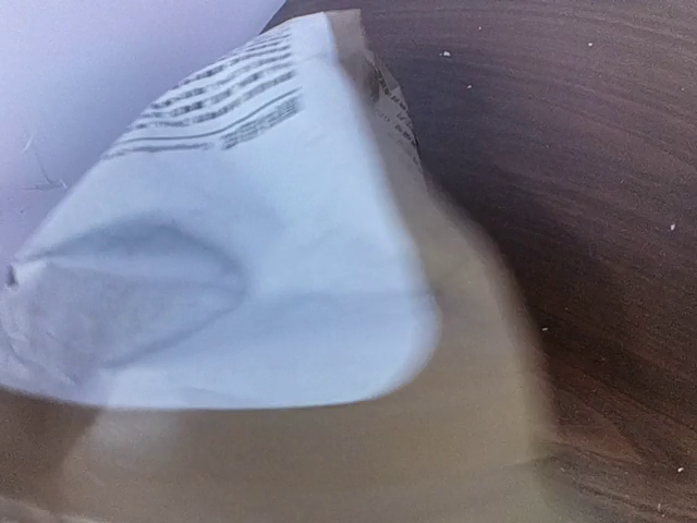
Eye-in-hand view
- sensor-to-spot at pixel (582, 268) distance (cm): 20
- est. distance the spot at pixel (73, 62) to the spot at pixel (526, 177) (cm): 58
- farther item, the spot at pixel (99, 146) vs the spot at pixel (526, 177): spot at pixel (99, 146)
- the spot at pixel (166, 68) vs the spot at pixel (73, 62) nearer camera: spot at pixel (73, 62)
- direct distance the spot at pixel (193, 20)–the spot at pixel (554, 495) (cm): 72
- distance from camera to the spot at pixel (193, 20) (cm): 47
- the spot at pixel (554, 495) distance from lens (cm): 17
